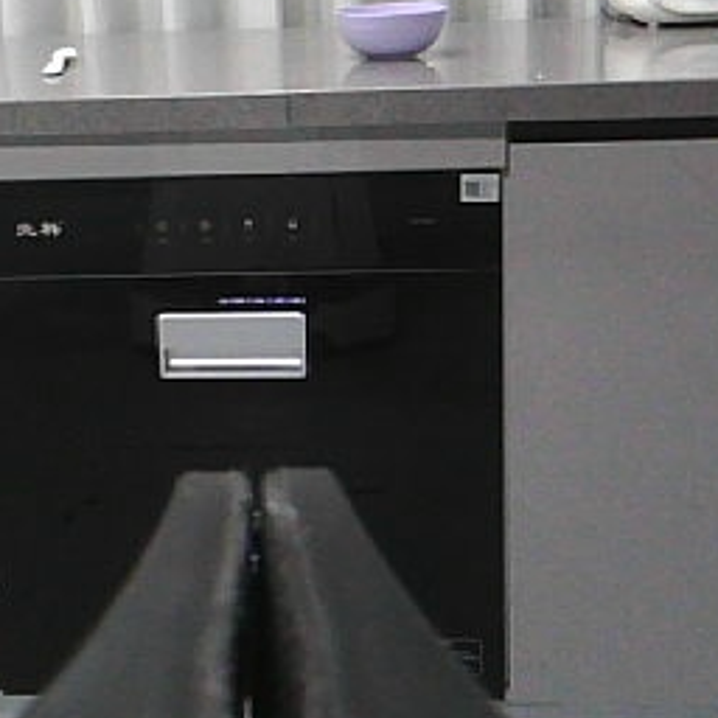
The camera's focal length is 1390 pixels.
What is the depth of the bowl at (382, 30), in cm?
160.3
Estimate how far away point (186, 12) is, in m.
2.08
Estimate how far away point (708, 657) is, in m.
1.58
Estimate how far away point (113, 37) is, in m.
1.96
